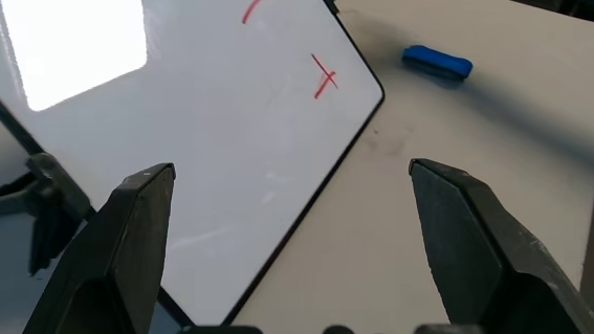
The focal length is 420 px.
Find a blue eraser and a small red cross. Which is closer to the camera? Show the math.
Blue eraser: pixel (435, 63), depth ≈ 44.0 cm
Small red cross: pixel (330, 74), depth ≈ 35.7 cm
Depths: 35.7 < 44.0
Closer to the camera: small red cross
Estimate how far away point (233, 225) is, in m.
0.247
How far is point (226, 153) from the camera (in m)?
0.261
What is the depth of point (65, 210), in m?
0.199
